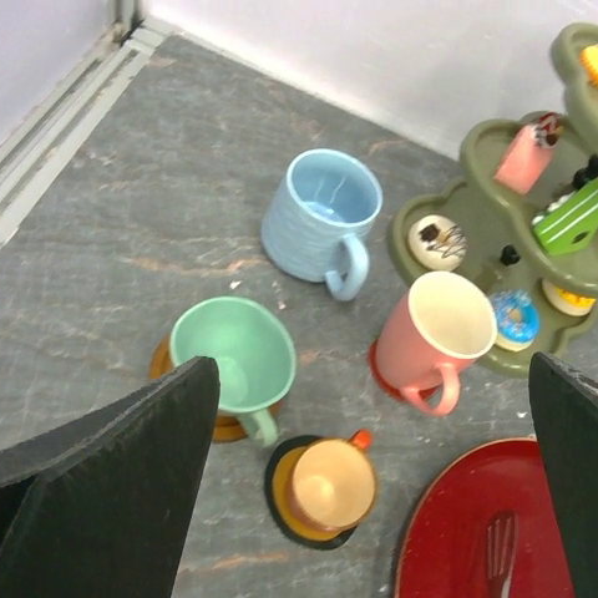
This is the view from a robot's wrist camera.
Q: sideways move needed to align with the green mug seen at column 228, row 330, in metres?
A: 0.117 m left
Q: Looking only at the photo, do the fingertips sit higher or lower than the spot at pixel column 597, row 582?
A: higher
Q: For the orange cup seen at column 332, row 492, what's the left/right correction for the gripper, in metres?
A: 0.030 m left
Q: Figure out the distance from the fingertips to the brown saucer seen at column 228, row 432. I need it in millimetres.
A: 305 mm
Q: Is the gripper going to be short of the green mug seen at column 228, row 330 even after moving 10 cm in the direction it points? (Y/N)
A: Y
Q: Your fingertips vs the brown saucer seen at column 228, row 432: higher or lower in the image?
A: higher
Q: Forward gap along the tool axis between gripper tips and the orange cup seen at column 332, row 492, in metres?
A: 0.055 m
